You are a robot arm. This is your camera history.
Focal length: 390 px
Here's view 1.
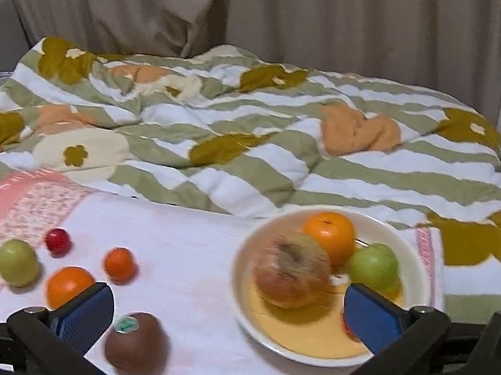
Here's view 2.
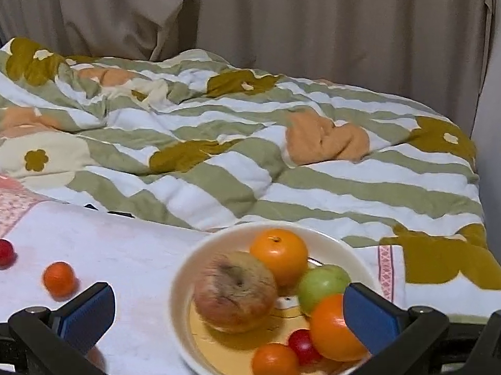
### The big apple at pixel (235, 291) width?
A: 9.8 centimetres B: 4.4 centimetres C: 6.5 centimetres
C

